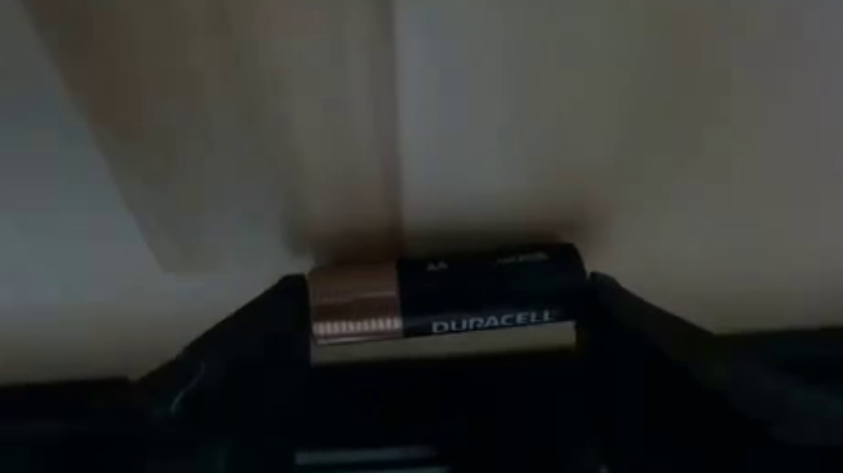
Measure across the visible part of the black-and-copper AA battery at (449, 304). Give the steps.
Physical size ≈ 1.3 cm
Opposite edges: (444, 256), (452, 331)
Size in pixels = √((452 - 444)² + (331 - 256)²) = 75 px
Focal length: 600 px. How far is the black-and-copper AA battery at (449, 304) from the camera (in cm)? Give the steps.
Depth = focal length × physical size / size in pixels = 600 × 1.3 / 75 = 10.4 cm
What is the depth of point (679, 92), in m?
0.084
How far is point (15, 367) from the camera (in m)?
0.135
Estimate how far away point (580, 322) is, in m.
0.098
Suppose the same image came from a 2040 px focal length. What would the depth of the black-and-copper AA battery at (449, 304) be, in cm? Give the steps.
Depth = focal length × physical size / size in pixels = 2040 × 1.3 / 75 = 35.4 cm
